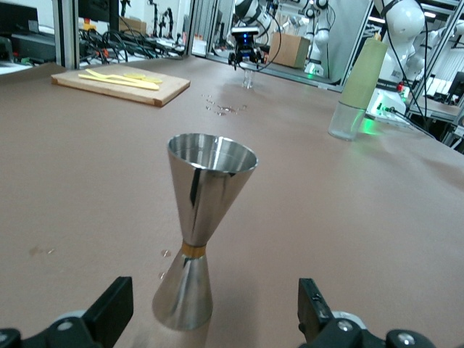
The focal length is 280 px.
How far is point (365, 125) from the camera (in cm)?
97.0
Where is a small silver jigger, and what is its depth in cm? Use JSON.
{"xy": [184, 304], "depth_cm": 18.5}
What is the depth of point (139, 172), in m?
0.34
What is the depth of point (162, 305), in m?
0.19
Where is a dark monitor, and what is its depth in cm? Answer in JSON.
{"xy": [89, 12], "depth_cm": 123.2}
